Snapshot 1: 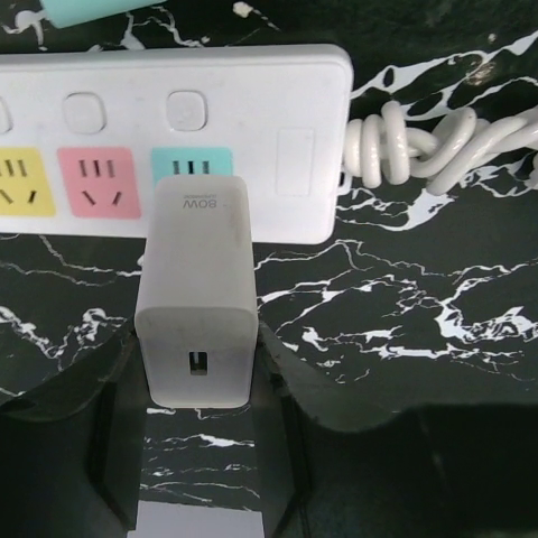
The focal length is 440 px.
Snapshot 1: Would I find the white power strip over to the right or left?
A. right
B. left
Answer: B.
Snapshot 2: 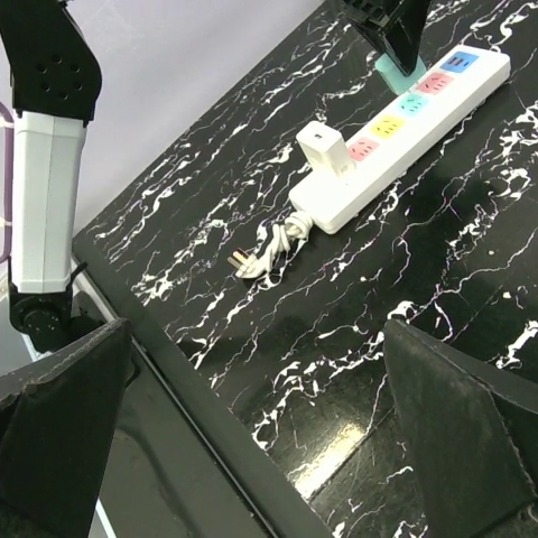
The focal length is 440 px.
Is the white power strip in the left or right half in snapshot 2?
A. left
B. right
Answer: B.
